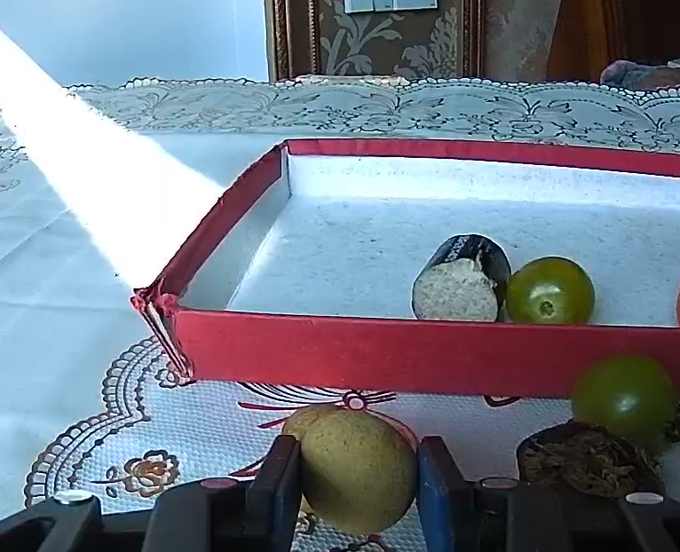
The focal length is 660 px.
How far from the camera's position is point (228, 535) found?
10.1 cm

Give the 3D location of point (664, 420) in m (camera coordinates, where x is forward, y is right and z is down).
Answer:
(0.177, 0.096, 0.042)

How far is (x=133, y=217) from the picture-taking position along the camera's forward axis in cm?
37.3

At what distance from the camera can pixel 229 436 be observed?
0.210 meters

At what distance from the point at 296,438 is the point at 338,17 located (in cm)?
89.9

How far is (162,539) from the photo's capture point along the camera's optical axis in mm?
83

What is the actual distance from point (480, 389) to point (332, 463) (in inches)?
3.54

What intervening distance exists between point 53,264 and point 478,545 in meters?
0.288

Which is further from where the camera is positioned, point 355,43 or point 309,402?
point 355,43

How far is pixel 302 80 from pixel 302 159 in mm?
324

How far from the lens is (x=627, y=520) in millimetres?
84

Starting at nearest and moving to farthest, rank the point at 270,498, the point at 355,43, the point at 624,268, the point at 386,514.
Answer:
the point at 270,498 < the point at 386,514 < the point at 624,268 < the point at 355,43

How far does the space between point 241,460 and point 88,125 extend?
47.7 centimetres

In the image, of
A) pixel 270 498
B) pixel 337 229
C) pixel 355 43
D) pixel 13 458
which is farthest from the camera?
pixel 355 43

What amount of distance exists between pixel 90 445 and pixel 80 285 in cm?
11.8

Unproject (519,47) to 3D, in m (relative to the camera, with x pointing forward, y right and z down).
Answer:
(1.222, 0.351, -0.451)

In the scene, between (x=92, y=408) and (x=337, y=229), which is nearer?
(x=92, y=408)

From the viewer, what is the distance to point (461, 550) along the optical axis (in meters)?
0.100

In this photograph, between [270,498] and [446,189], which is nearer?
[270,498]

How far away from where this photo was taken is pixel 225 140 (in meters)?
0.500

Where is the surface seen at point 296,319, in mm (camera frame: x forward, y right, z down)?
(207, -14, 13)

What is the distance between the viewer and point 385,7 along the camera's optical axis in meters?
0.973

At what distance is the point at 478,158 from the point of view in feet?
1.206
